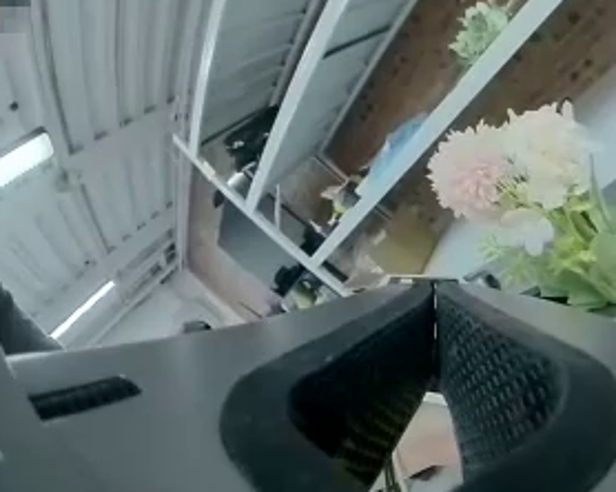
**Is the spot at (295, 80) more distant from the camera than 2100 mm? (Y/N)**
N.

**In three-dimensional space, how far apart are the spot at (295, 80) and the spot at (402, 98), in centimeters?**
Roughly 72.6 cm.

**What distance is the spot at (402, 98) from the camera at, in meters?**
Roughly 1.497 m.

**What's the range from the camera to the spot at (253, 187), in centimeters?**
Roughly 160.9 cm.

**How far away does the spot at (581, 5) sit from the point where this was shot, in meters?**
Roughly 0.695 m.

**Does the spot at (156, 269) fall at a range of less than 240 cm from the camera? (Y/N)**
N.

